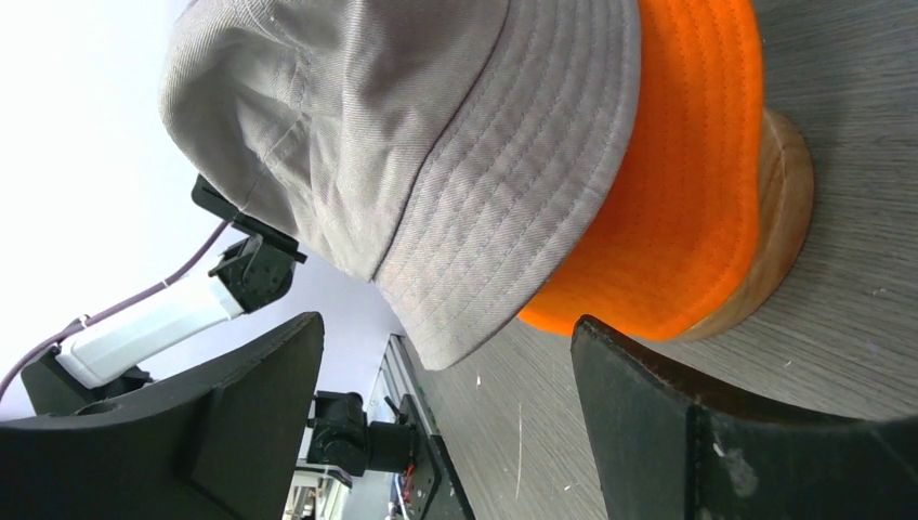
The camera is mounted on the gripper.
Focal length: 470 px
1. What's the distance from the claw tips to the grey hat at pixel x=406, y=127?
about 6.1 centimeters
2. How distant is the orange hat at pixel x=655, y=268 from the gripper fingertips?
about 9.5 centimeters
